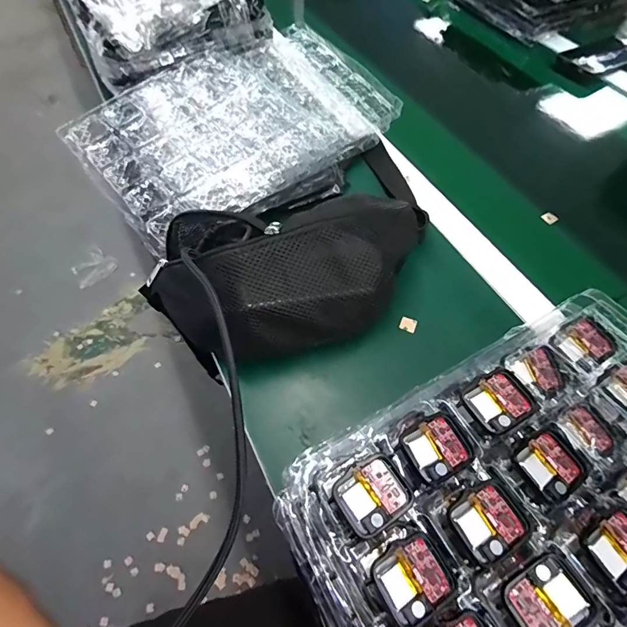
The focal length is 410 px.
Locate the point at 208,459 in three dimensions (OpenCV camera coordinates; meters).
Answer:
(-0.269, 0.375, 1.062)

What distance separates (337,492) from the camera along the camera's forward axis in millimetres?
257

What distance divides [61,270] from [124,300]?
26.7 cm

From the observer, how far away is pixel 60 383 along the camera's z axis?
1.15 m

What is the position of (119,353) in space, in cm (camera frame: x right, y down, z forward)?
(-56.9, 11.7, 121.4)

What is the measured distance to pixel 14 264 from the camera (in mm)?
1322

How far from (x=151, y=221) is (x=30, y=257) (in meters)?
1.17

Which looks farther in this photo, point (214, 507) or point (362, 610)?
point (214, 507)

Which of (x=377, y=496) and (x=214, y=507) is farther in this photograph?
(x=214, y=507)

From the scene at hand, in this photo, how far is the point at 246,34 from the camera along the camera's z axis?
63.5 cm

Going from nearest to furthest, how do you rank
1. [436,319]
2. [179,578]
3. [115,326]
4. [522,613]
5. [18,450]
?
[522,613], [436,319], [179,578], [18,450], [115,326]

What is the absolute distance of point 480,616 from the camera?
22.6 cm

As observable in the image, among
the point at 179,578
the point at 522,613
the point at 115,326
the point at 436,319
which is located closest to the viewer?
the point at 522,613

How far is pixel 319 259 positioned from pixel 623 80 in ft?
2.21

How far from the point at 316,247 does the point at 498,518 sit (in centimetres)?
24.3

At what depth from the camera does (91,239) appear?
140.0 cm

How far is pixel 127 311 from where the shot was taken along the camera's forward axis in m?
1.29

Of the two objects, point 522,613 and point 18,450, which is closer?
point 522,613

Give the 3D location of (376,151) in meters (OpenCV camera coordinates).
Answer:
(0.085, -0.216, 0.553)

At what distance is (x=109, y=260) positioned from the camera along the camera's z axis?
139.8cm

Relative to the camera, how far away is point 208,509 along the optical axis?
1.00 metres

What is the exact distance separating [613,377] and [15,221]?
166.9cm

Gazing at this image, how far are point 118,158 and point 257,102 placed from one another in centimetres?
19.2
